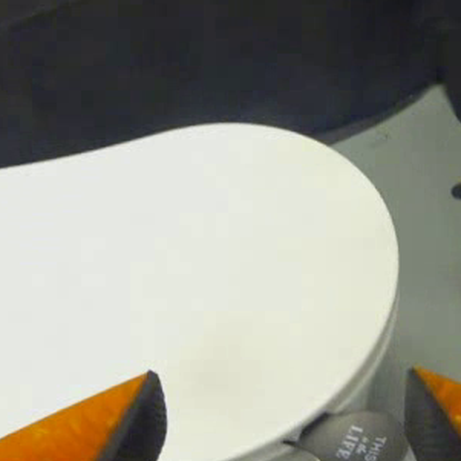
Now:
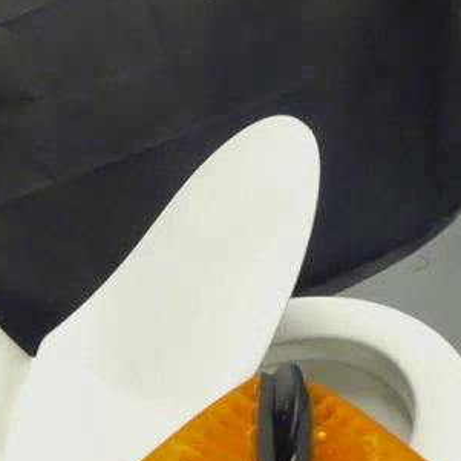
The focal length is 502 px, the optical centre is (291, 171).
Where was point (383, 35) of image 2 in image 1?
out of view
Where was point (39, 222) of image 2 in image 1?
out of view
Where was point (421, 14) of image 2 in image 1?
out of view
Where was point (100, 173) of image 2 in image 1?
[42, 29]
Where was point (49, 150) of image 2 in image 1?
out of view
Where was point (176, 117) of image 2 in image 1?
out of view
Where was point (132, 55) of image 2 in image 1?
out of view
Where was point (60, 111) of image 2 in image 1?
out of view
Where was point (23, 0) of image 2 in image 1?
out of view
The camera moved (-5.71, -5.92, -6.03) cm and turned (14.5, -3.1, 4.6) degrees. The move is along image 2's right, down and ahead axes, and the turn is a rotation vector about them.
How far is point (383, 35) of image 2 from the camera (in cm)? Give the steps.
Match in image 1: out of view, so can't triangulate
Estimated depth ≈ 107.7 cm
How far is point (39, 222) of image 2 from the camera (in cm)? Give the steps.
Match in image 1: out of view, so can't triangulate
Estimated depth ≈ 101.5 cm
